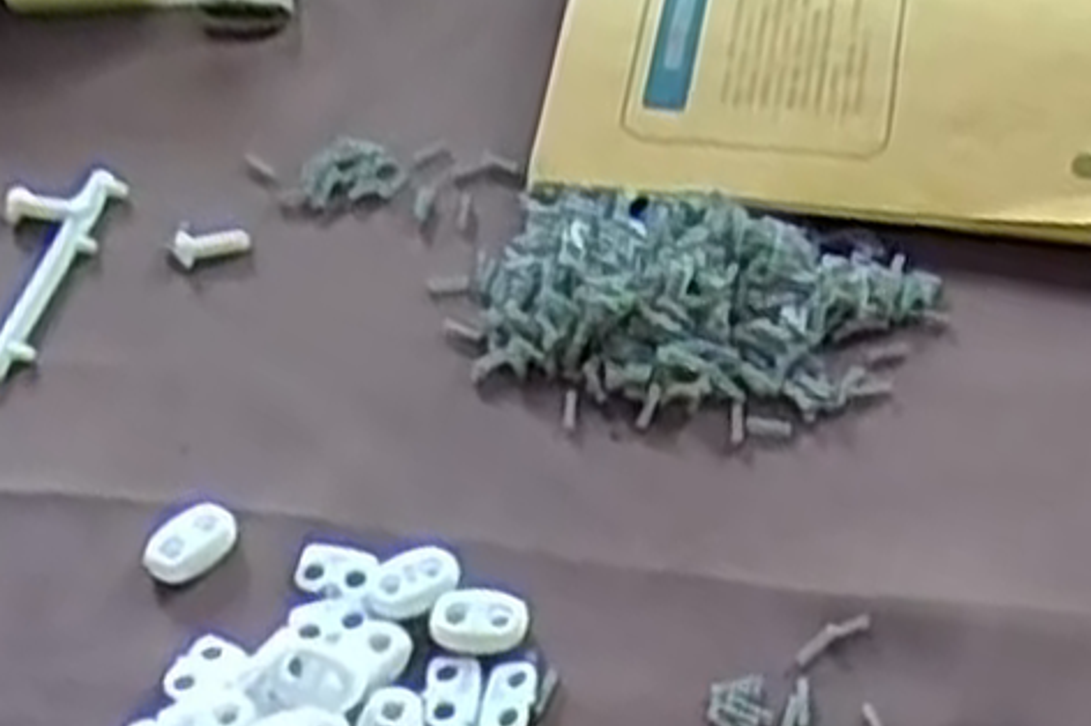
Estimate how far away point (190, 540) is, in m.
0.428
